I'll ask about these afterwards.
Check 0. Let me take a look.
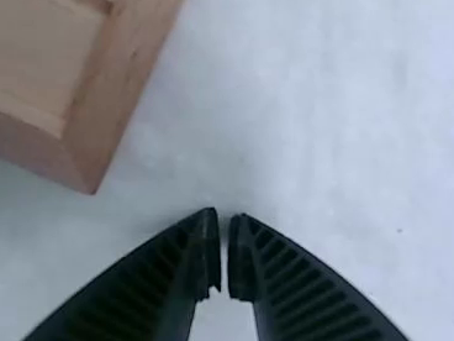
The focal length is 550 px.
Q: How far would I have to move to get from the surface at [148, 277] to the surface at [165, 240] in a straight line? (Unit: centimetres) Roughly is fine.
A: 1 cm.
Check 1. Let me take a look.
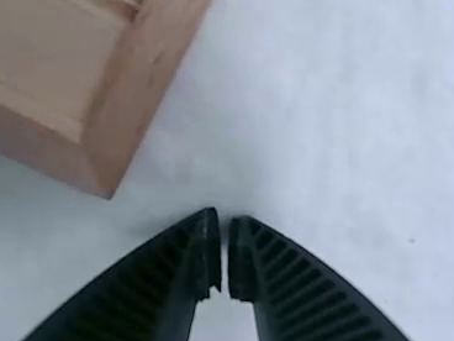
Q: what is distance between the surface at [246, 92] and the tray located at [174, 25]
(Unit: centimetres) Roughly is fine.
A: 2 cm.
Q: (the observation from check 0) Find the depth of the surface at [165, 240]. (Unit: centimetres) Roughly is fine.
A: 11 cm.
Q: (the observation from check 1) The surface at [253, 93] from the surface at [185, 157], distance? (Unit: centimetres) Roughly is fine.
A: 2 cm.
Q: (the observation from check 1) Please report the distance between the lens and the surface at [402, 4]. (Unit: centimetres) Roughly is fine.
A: 10 cm.
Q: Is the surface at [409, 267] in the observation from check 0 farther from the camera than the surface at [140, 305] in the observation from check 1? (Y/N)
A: Y.
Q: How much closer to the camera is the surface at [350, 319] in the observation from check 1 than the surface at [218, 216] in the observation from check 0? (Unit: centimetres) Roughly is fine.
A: 3 cm.
